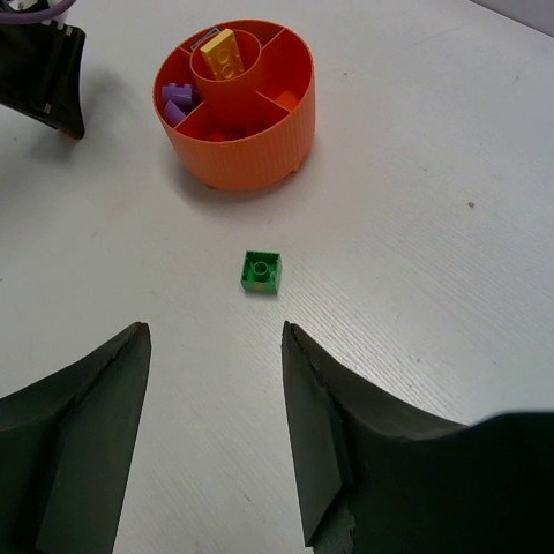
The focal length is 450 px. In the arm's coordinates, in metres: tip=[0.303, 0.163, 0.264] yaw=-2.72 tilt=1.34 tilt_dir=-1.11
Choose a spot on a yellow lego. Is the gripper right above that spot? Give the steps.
Yellow lego: at (219, 52)
Where the gripper would land: (280, 435)
Gap right in the image ≈ -0.030 m
Gap up in the image ≈ 0.304 m
Image right, in the arm's axes = (cos(yaw), sin(yaw)) = (cos(-2.72), sin(-2.72)) = (-0.912, -0.409)
Image up, in the arm's axes = (-sin(yaw), cos(yaw)) = (0.409, -0.912)
Move = gap right × image right + gap up × image up = -0.030 × (-0.912, -0.409) + 0.304 × (0.409, -0.912) = (0.152, -0.265) m
Target = tip + move = (0.303, 0.163) + (0.152, -0.265) = (0.455, -0.102) m
Distance to move = √(0.152² + (-0.265)²) = 0.305 m
Lined up (within 0.02 m)? 0.305 ≥ 0.02, so no
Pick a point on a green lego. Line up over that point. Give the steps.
Green lego: at (261, 271)
Where the gripper would land: (280, 435)
Gap right in the image ≈ -0.011 m
Gap up in the image ≈ 0.144 m
Image right, in the arm's axes = (cos(yaw), sin(yaw)) = (cos(-2.72), sin(-2.72)) = (-0.912, -0.409)
Image up, in the arm's axes = (-sin(yaw), cos(yaw)) = (0.409, -0.912)
Move = gap right × image right + gap up × image up = -0.011 × (-0.912, -0.409) + 0.144 × (0.409, -0.912) = (0.069, -0.127) m
Target = tip + move = (0.303, 0.163) + (0.069, -0.127) = (0.372, 0.036) m
Distance to move = √(0.069² + (-0.127)²) = 0.145 m
Lined up to begin with (within 0.02 m)? 0.145 ≥ 0.02, so no
